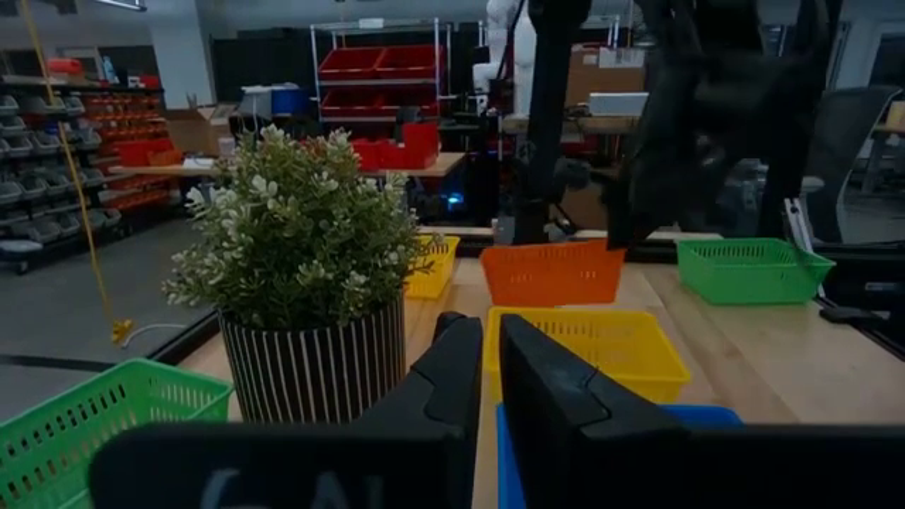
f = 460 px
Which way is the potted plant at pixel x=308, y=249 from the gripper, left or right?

Left.

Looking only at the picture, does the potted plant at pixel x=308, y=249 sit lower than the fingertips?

No.

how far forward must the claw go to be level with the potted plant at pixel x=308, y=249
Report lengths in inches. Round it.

6 inches.

